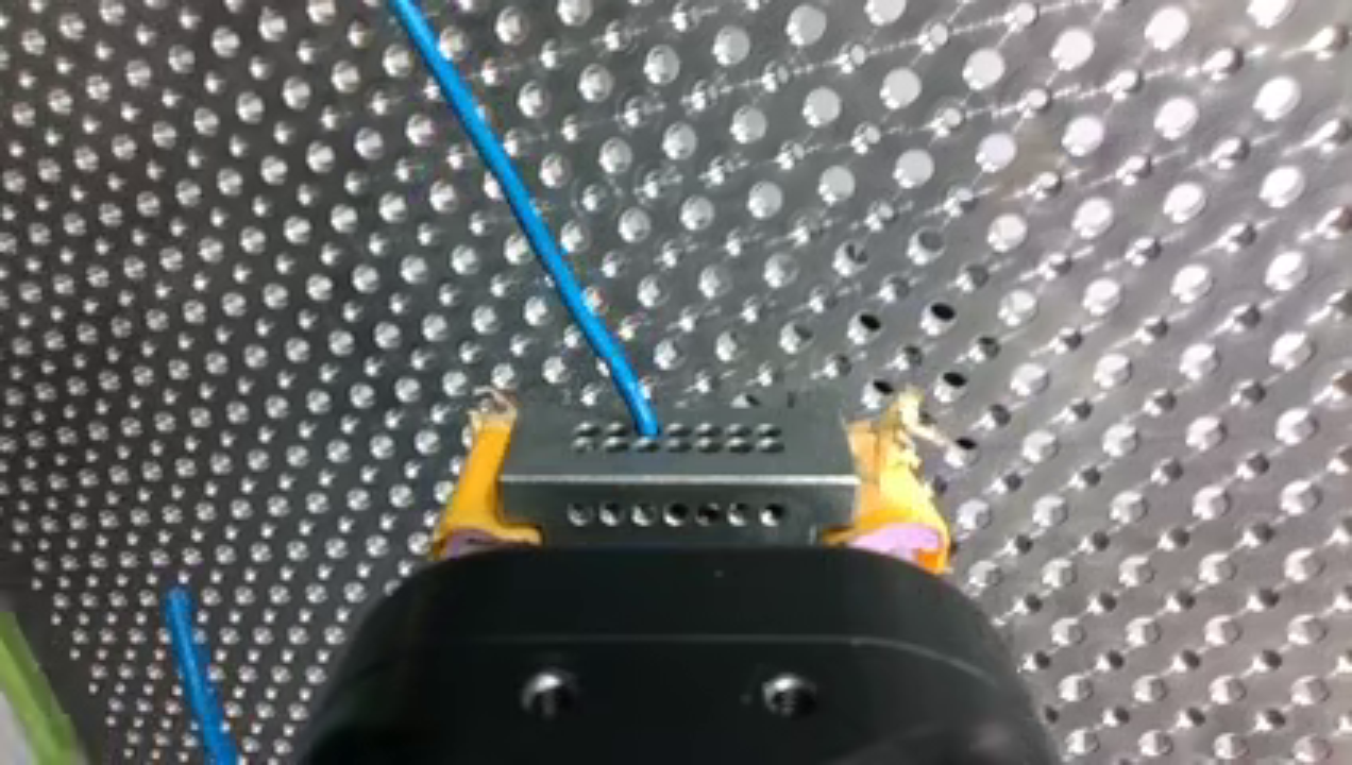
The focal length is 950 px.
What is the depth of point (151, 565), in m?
0.421
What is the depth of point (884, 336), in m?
0.264
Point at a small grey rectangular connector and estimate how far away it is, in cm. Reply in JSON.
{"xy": [744, 476], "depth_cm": 11.4}
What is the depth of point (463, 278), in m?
0.304
